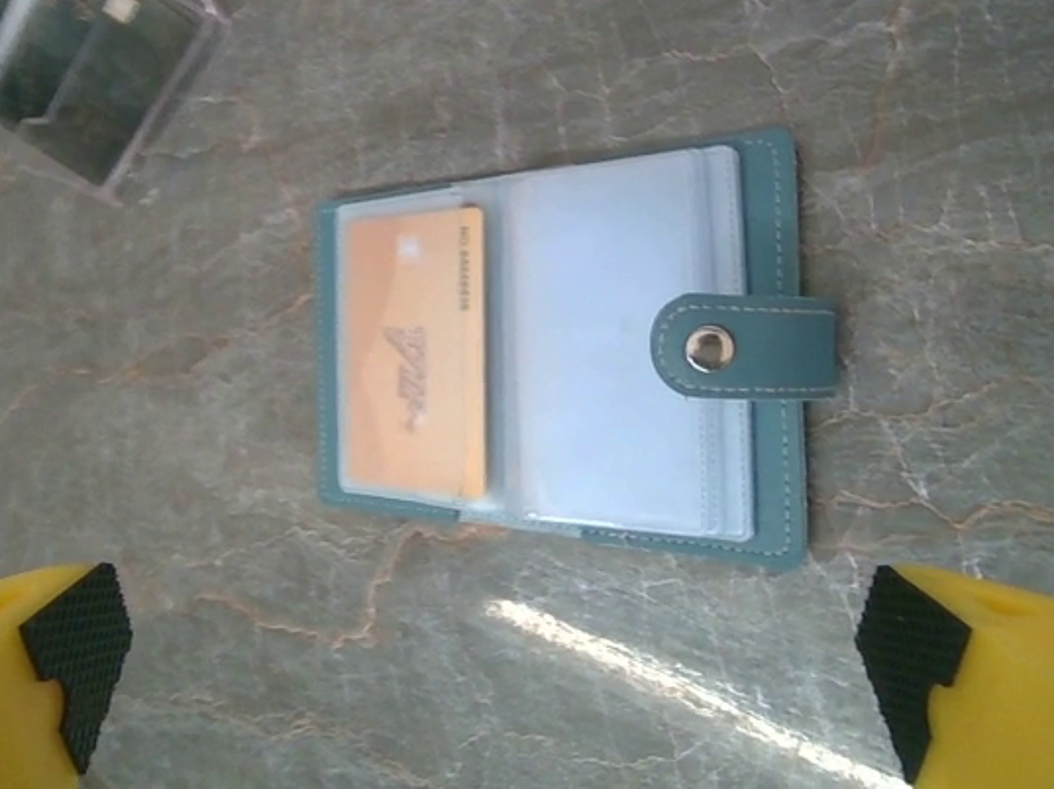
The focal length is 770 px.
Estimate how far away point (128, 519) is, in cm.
34.1
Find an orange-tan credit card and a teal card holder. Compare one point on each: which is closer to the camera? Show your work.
Orange-tan credit card: at (413, 293), depth ≈ 23.8 cm
Teal card holder: at (758, 348), depth ≈ 16.3 cm
Compare the depths: 16.3 < 23.8
Closer: teal card holder
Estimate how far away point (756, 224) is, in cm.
18.5
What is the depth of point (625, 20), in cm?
21.0
